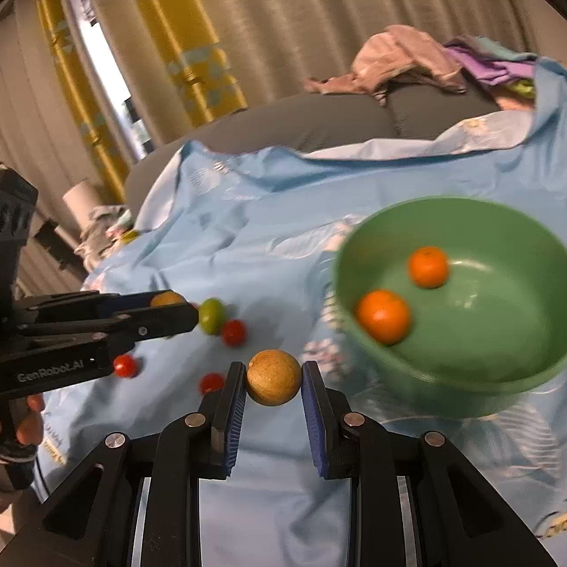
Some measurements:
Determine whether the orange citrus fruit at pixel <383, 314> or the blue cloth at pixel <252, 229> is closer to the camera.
Looks like the orange citrus fruit.

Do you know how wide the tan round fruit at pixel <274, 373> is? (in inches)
My estimate is 0.9 in.

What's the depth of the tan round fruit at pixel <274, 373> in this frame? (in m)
Roughly 0.107 m.

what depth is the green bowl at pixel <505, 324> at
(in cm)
About 17.4 cm.

